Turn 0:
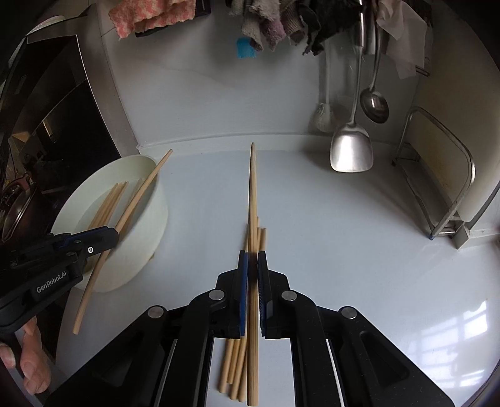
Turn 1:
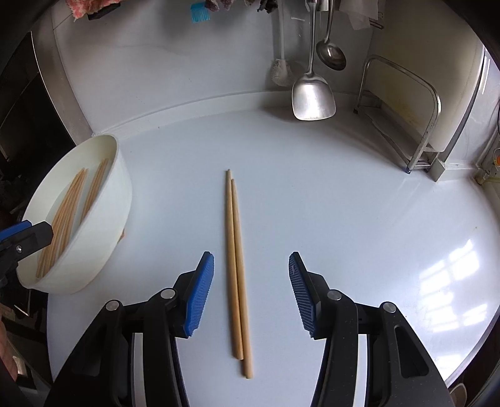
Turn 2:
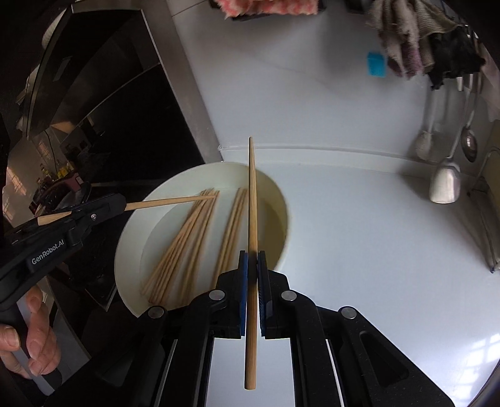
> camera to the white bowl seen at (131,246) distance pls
28.8 centimetres
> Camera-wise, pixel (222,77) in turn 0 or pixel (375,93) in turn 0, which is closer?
Pixel (375,93) in turn 0
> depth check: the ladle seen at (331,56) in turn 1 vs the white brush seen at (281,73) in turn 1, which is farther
The white brush
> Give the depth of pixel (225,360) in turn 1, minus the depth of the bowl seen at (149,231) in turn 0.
-10.0 centimetres
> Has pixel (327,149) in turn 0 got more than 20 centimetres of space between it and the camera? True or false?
True
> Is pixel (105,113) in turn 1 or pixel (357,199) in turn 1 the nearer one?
Pixel (357,199) in turn 1
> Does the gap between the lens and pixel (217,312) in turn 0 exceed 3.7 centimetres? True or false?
True
